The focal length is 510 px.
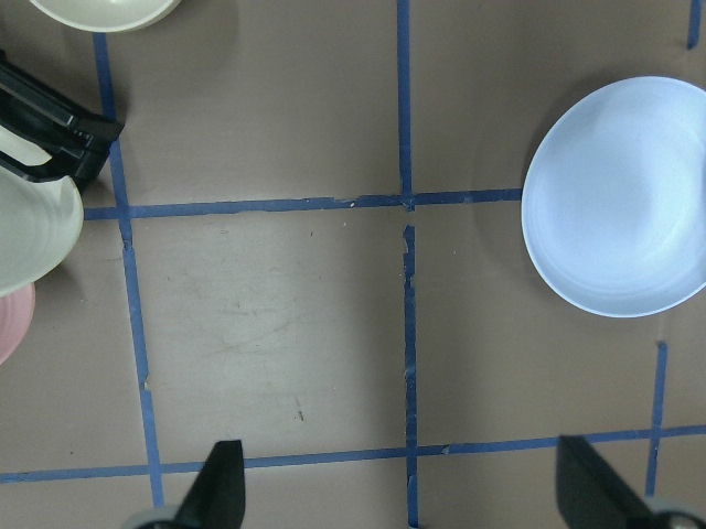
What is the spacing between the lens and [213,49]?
406 millimetres

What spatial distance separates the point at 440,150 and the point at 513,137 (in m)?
0.06

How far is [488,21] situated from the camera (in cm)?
41.5

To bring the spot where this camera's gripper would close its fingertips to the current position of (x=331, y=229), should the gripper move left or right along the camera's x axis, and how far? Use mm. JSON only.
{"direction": "left", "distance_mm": 34}

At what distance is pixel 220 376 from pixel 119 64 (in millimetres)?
274

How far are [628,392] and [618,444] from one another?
0.180ft

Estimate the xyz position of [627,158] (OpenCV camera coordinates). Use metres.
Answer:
(0.234, -0.094, 0.440)

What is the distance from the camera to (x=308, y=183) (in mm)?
432

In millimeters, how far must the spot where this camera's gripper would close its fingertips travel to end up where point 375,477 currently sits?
364

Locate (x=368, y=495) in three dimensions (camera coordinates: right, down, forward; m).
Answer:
(0.013, 0.222, 0.496)

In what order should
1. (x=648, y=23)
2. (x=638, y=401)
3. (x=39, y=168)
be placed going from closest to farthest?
1. (x=39, y=168)
2. (x=648, y=23)
3. (x=638, y=401)

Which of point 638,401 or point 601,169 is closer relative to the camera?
point 601,169

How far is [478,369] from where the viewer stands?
47.7 centimetres

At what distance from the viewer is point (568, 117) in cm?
41.3

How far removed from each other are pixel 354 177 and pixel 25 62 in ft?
0.90

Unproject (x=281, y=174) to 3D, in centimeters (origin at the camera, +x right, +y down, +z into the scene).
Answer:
(-6.2, -7.7, 42.9)

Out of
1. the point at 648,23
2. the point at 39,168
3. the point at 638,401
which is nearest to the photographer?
the point at 39,168

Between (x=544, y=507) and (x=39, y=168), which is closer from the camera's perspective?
(x=39, y=168)

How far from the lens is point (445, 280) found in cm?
45.7

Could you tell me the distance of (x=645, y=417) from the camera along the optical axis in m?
0.50

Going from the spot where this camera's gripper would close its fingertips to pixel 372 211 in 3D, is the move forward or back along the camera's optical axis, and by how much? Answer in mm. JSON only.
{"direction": "forward", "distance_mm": 280}

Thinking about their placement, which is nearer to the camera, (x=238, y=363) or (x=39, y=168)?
(x=39, y=168)

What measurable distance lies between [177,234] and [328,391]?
0.638 feet

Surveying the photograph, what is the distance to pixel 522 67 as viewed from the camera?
0.42 m

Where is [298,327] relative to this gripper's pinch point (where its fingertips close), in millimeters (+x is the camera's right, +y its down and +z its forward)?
(-64, -3, 298)

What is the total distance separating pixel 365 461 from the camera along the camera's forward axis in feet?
1.60

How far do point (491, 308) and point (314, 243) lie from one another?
0.17 m
